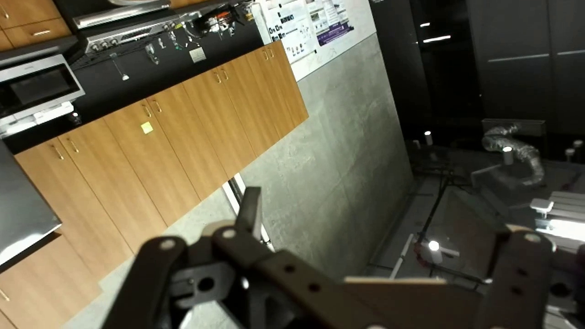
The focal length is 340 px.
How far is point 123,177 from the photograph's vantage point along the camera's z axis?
2822mm

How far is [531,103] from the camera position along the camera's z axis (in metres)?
5.730

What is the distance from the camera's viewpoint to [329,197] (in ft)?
18.301

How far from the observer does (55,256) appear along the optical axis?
7.252 feet

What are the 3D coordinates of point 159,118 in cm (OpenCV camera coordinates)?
(-121.3, -41.8, 304.5)

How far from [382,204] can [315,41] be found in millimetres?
3345

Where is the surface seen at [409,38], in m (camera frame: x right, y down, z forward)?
(2.313, -2.497, 6.642)

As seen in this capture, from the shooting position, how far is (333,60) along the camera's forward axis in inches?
226.32

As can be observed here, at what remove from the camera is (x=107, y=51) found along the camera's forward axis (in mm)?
2993

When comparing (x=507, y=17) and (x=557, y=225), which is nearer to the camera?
(x=557, y=225)

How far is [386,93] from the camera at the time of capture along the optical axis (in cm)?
684.4

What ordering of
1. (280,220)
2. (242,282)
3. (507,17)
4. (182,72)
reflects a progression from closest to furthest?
(242,282)
(182,72)
(280,220)
(507,17)

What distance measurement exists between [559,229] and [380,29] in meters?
4.734

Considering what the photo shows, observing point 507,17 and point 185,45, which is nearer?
point 185,45

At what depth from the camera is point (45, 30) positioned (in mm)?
2355

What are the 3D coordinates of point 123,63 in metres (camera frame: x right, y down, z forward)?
(-1.648, -0.987, 3.267)

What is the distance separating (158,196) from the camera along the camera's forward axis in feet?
9.911

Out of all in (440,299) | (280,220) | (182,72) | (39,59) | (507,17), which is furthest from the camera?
(507,17)

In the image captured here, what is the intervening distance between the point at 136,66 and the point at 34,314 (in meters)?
2.293

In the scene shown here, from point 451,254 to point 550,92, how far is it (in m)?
3.127

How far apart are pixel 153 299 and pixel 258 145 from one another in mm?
3767

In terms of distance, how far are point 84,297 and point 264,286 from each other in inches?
109.91

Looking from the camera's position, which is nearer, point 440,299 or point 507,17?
point 440,299
